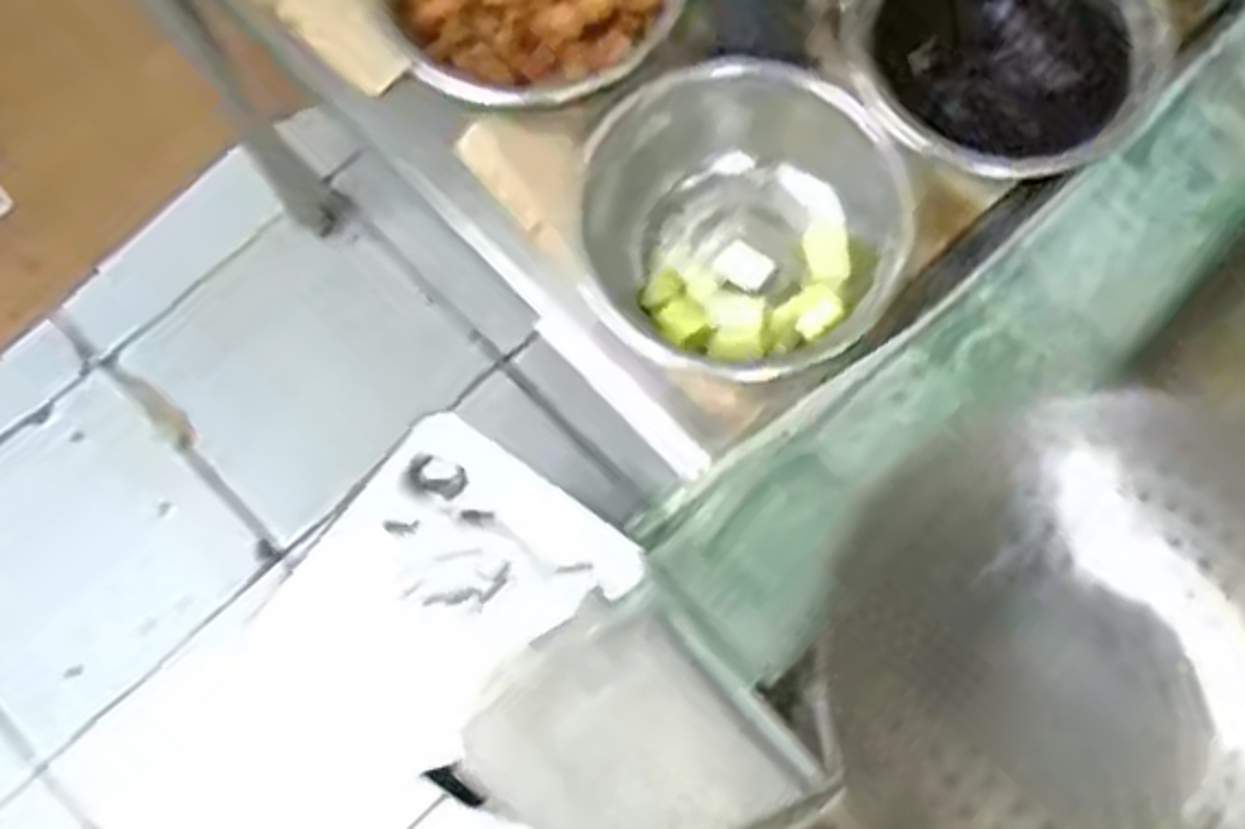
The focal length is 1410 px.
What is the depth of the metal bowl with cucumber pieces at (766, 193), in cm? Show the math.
Edge pixels: (575, 222), (916, 222)
True span ~ 15.7 cm
Apparent span = 916 - 575 = 341 px
Distance from the camera = focal length * true span / apparent span = 1410 * 15.7 / 341 = 64.9 cm
